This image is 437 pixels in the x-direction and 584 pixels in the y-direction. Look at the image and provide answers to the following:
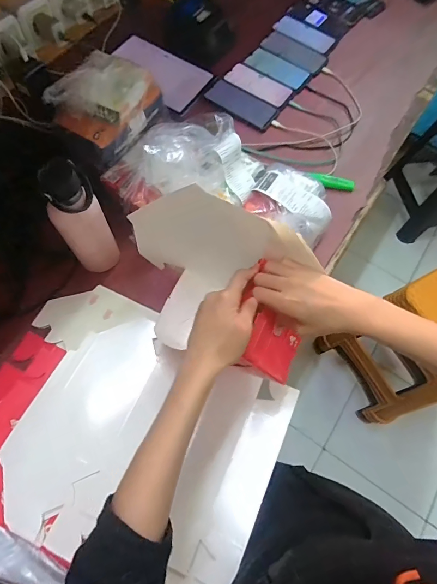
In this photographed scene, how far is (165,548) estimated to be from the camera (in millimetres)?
310

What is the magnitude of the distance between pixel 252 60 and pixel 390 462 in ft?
4.462

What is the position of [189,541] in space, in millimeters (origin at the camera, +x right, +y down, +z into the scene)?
(-39, 336, 469)

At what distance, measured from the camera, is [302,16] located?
929mm

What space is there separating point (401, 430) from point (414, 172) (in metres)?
1.408

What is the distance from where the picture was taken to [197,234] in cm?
52.7

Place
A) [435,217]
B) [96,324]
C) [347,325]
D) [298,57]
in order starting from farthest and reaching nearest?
1. [435,217]
2. [298,57]
3. [96,324]
4. [347,325]

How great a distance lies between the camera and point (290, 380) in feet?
4.400

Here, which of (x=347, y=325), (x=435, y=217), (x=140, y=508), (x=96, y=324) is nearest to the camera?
(x=140, y=508)

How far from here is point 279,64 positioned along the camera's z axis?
858 millimetres

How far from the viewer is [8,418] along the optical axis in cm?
53.1

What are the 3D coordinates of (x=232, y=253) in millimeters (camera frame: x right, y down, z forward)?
(22, -60, 541)

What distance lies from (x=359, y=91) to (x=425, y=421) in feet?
3.475

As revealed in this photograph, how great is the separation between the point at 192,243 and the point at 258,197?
169mm

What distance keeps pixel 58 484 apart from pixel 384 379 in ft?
3.124

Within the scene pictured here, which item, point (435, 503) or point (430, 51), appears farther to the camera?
point (435, 503)

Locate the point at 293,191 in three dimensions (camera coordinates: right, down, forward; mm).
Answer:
(134, -180, 624)

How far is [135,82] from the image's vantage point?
1.946 ft

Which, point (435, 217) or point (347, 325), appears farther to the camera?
point (435, 217)

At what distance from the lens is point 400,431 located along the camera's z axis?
1219 mm

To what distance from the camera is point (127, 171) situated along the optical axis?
0.623 meters

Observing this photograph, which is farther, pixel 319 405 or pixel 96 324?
pixel 319 405

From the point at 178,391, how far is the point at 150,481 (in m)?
0.082
